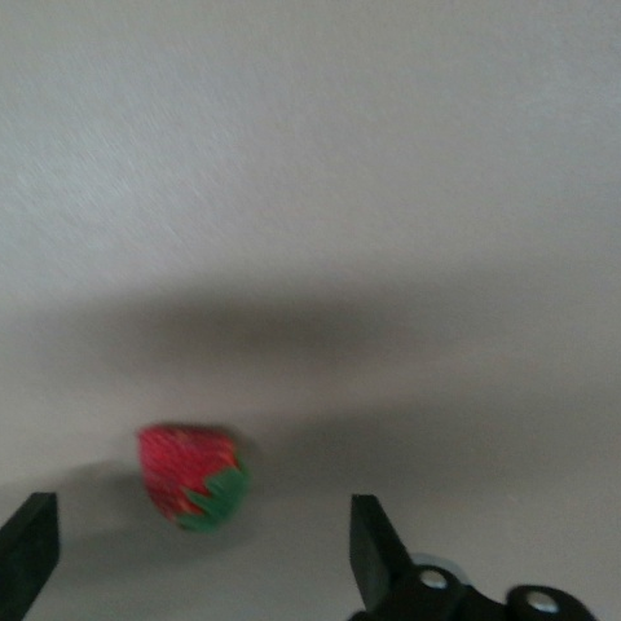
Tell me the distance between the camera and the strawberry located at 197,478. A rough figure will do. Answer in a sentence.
I'd say 0.15m.
